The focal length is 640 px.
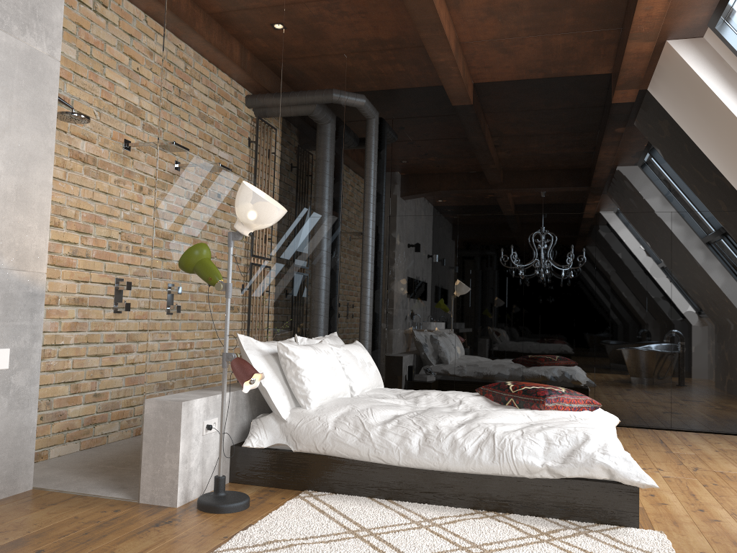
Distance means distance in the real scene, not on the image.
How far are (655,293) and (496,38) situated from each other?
8.96ft

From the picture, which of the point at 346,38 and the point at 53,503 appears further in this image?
the point at 346,38

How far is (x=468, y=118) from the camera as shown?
21.4ft

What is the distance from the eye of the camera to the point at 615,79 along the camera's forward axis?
575 cm

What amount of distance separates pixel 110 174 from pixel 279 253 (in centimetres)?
128

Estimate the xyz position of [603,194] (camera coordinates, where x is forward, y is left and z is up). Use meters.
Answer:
(6.11, -2.25, 0.78)

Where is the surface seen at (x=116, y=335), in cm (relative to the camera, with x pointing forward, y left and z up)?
(449, 178, -42)

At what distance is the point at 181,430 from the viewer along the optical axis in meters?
3.04

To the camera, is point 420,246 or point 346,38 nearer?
point 346,38

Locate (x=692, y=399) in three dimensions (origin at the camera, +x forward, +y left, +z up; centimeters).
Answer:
(577, -293, -111)

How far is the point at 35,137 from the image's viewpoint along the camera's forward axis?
324cm

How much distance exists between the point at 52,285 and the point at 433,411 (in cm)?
243

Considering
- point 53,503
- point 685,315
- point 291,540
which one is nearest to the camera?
point 291,540

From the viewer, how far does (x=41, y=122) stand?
328 cm

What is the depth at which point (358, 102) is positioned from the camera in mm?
6150

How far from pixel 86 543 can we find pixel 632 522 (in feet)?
7.73

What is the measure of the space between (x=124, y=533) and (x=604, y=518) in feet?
6.98

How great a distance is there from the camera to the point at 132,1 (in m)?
4.59

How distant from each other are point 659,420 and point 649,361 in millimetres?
545

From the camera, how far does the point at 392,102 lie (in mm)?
6776

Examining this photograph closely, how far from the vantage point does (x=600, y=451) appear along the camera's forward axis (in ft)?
9.80

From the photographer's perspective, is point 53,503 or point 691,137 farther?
point 691,137

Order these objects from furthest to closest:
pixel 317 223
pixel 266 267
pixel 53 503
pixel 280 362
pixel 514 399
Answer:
pixel 317 223 → pixel 266 267 → pixel 514 399 → pixel 280 362 → pixel 53 503
